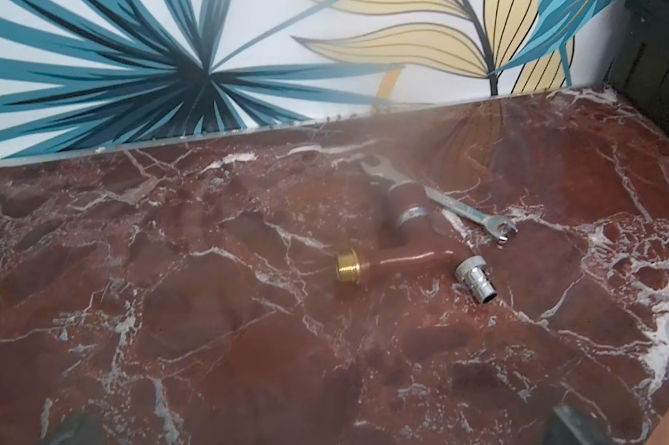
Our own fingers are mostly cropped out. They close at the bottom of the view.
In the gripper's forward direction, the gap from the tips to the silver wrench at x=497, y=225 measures 10.6 in.
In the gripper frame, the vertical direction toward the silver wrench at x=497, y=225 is down.
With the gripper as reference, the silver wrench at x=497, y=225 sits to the right.
